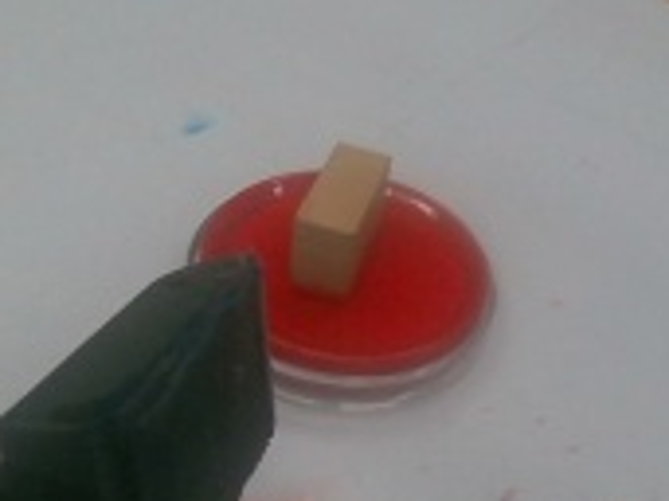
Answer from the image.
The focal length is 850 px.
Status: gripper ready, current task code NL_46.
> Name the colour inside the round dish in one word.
Red
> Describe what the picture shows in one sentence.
A small tan block sits in a round red dish on a pale surface, with a dark gripper finger in the lower left corner.
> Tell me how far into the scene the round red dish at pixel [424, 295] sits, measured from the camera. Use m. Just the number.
0.222
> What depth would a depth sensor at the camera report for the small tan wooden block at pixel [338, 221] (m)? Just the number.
0.202
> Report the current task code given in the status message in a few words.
The task code is NL_46.
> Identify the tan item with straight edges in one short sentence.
It is a small rectangular block that looks like wood.
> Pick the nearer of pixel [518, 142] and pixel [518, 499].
pixel [518, 499]
